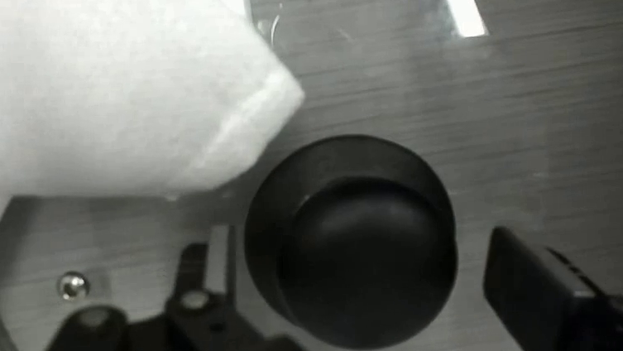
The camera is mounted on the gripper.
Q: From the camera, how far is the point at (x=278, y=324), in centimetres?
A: About 20.9 cm.
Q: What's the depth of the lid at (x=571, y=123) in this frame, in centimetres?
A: Maybe 20.5 cm.
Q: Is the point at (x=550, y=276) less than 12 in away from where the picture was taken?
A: Yes
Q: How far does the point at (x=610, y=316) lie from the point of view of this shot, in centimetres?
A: 12.5 cm.
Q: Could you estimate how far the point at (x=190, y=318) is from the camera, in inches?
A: The camera is 4.5 in from the point at (x=190, y=318).
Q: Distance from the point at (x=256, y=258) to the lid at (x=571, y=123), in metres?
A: I'd say 0.117 m.
